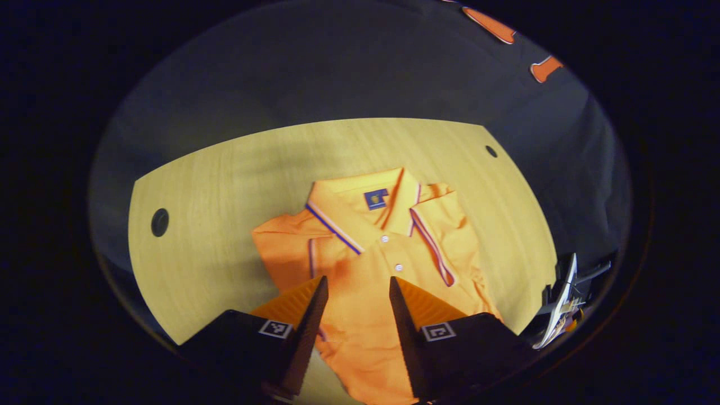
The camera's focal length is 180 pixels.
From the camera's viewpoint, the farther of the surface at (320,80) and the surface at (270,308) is the surface at (320,80).
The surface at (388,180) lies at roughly 302 mm from the camera.
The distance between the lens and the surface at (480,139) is 434 mm.
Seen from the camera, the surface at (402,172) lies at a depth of 307 mm.
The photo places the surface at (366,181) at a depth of 294 mm.
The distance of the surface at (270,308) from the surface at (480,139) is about 634 mm.
